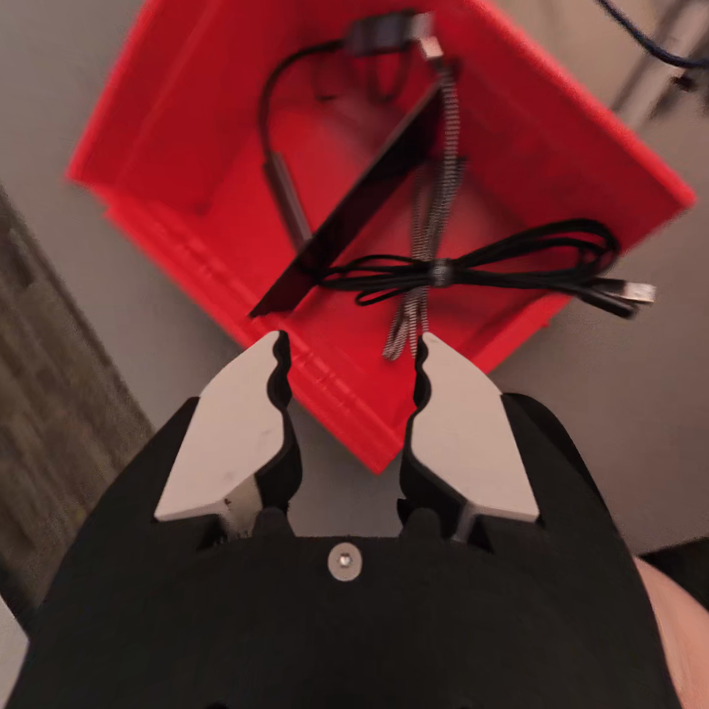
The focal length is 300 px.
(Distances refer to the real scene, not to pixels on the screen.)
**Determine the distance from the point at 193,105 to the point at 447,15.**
Straight line: 0.175 m.

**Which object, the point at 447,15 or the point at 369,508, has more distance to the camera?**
That would be the point at 369,508.

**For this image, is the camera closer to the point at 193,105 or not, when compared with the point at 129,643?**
No

